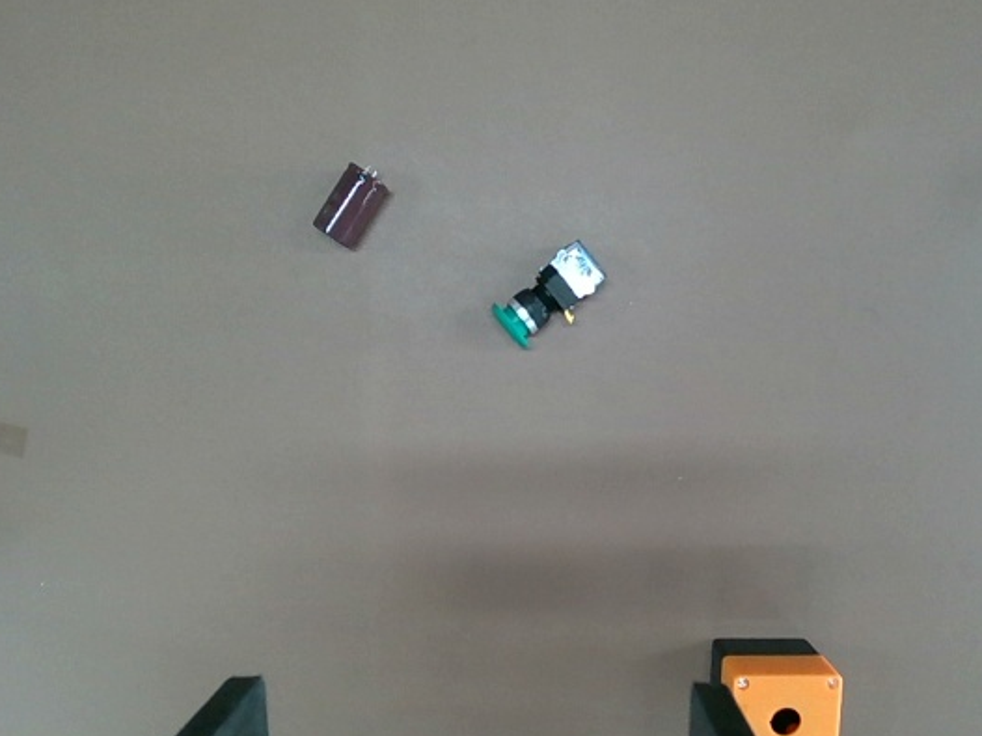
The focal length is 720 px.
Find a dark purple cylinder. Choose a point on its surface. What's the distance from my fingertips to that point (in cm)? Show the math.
Where the fingertips would meet: at (484, 697), depth: about 16.4 cm
Dark purple cylinder: at (351, 207), depth: about 49.6 cm
Forward = object depth - fingertip depth = 49.6 - 16.4 = 33.2 cm
Right of the fingertips: about -11.4 cm
Down from the fingertips: about -21.7 cm
Straight-line distance = sqrt(forward^2 + right^2 + down^2) = sqrt(33.2^2 + (-11.4)^2 + (-21.7)^2) = 41.3 cm
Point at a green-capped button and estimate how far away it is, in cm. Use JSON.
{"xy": [546, 299], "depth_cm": 50.3}
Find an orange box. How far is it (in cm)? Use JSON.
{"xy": [783, 705], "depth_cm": 50.8}
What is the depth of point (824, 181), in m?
0.51
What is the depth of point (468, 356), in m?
0.53
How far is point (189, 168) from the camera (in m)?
0.51
